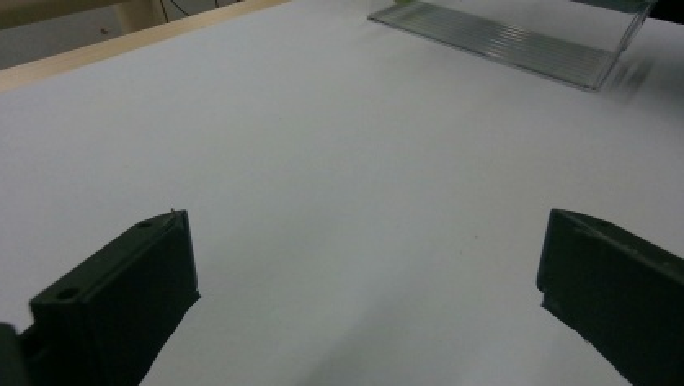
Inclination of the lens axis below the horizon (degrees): 46
